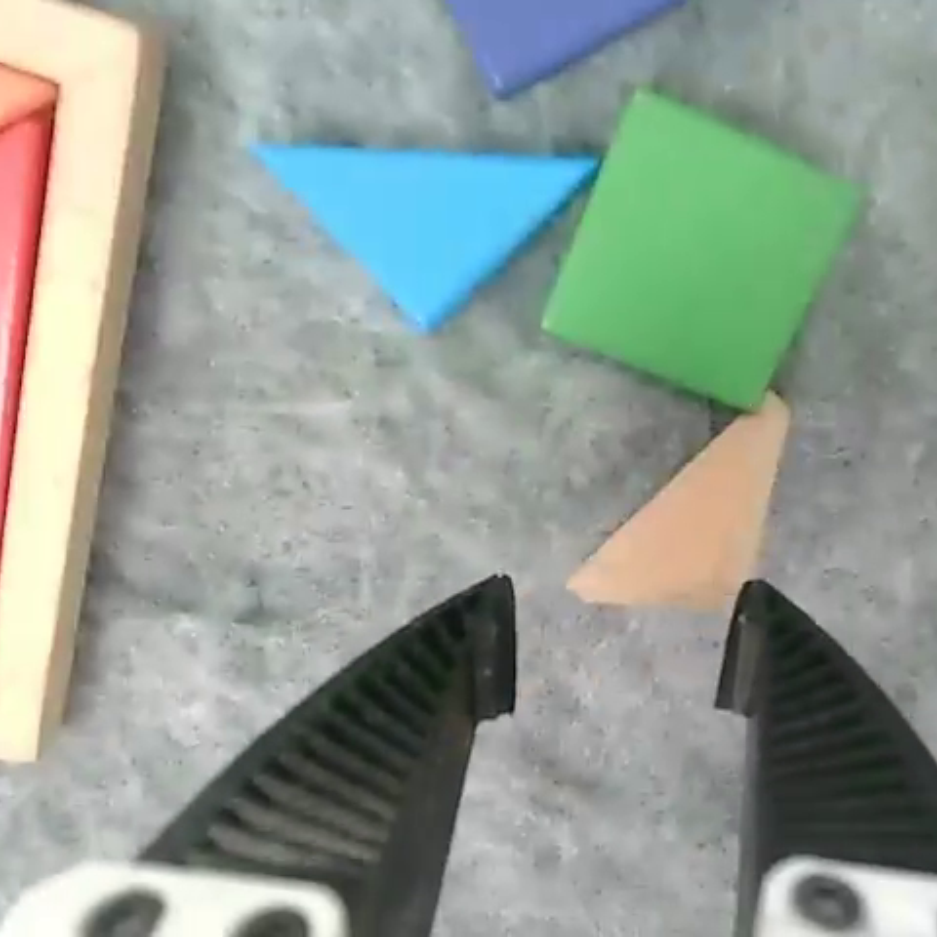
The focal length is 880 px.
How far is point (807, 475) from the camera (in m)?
0.15
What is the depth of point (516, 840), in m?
0.17
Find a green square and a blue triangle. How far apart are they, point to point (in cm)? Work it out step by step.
Green square: pixel (701, 243), depth: about 12.7 cm
Blue triangle: pixel (430, 211), depth: about 12.3 cm
Offset across the image: about 3.9 cm
Depth offset = 12.7 - 12.3 = 0.4 cm
Total distance = sqrt(offset across the image^2 + depth offset^2) = sqrt(3.9^2 + 0.4^2) = 3.9 cm
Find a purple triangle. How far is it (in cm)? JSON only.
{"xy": [545, 30], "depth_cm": 11.8}
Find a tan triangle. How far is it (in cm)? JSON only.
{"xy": [693, 531], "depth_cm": 14.9}
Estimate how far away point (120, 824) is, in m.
0.17
